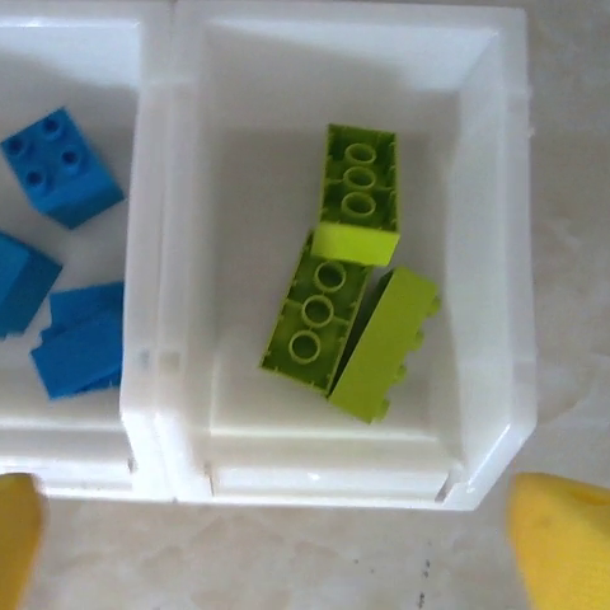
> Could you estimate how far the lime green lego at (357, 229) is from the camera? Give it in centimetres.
about 18.8 centimetres
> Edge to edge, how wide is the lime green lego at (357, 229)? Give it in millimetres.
about 32 millimetres
